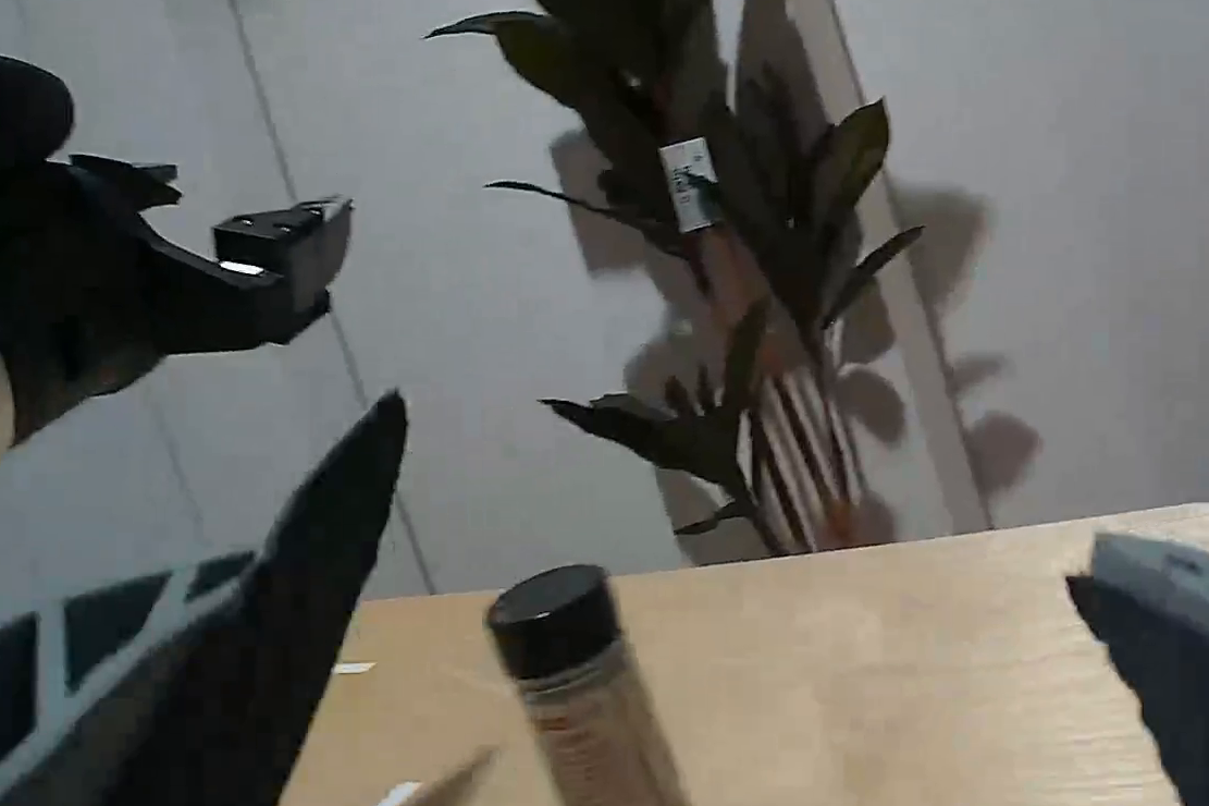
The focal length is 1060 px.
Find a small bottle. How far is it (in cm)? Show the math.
Pixel: (554, 623)
Edge pixels: (549, 768), (658, 728)
Apparent size = √((658 − 549)² + (768 − 728)²) = 116 px
True size ≈ 3.7 cm
Depth = focal length × true size / apparent size = 1060 × 3.7 / 116 = 33.8 cm
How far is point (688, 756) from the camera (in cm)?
44.2
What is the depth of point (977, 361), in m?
1.79
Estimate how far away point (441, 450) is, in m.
2.27
